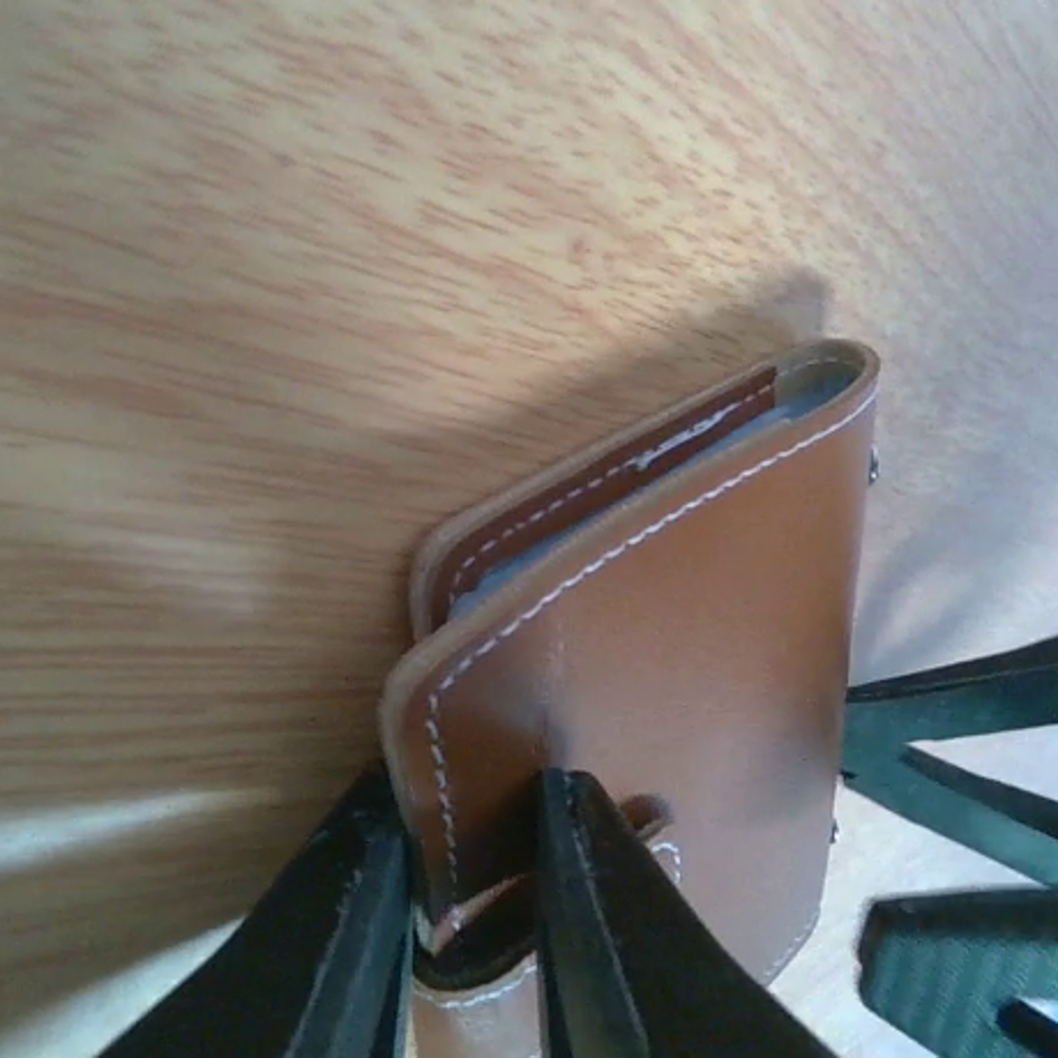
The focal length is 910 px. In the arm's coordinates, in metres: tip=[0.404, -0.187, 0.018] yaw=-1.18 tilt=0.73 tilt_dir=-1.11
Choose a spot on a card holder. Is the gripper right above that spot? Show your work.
Card holder: at (630, 621)
Where the gripper would land: (473, 817)
Error right in the picture: about 0.016 m
Error up in the picture: about 0.020 m
Picture right, in the arm's axes = (cos(yaw), sin(yaw)) = (cos(-1.18), sin(-1.18)) = (0.381, -0.925)
Picture up, in the arm's axes = (-sin(yaw), cos(yaw)) = (0.925, 0.381)
Move = error right * picture right + error up * picture up = 0.016 * (0.381, -0.925) + 0.020 * (0.925, 0.381) = (0.025, -0.007) m
Goal = tip + move = (0.404, -0.187) + (0.025, -0.007) = (0.429, -0.194) m
Length of the move = sqrt(0.025^2 + (-0.007)^2) = 0.026 m
Lined up (within 0.02 m)? 0.026 >= 0.02, so no
